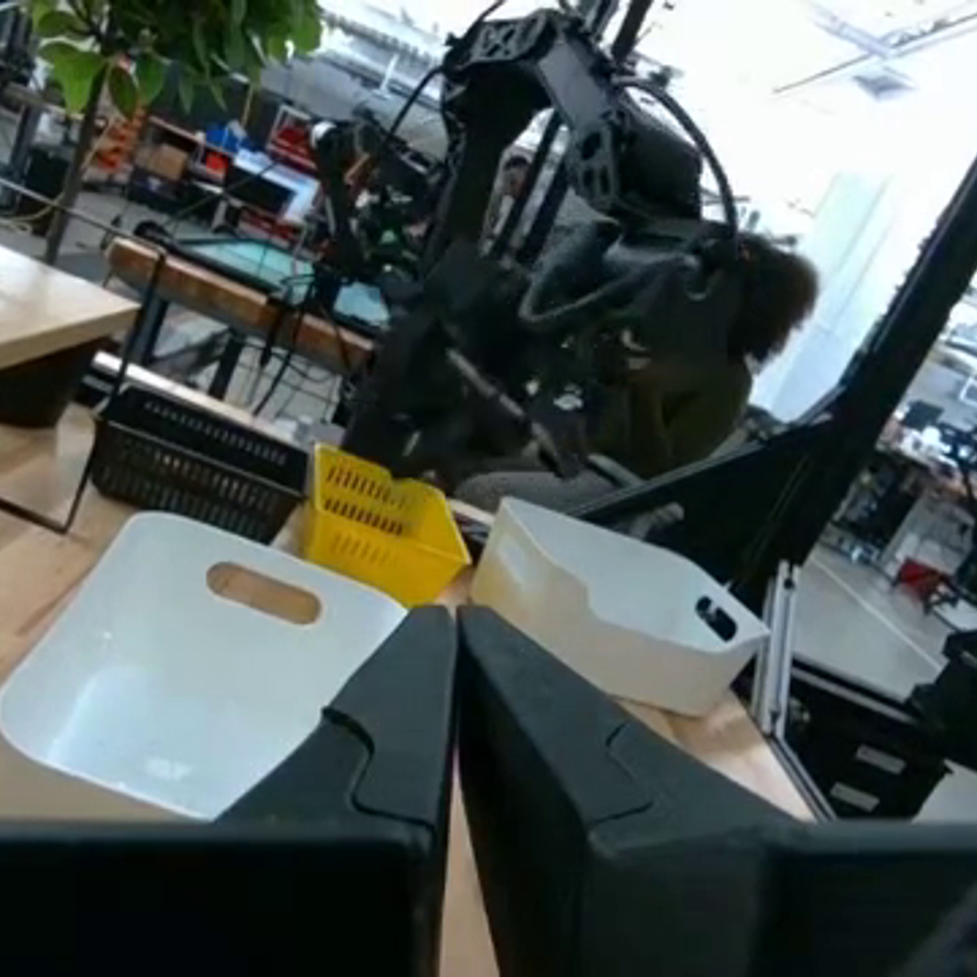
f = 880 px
Based on this wrist cam shot, is the white basket at (158, 701) left of where the TCP is now?
A. Yes
B. No
A
What vertical correction in the tool frame aligns the tool tip with the white basket at (158, 701)?
A. 7.1 in up
B. 7.1 in down
B
What's the approach-axis offset to the white basket at (158, 701) from the fingertips?
A. 17.2 in
B. 6.4 in
C. 10.5 in
D. 28.2 in
C
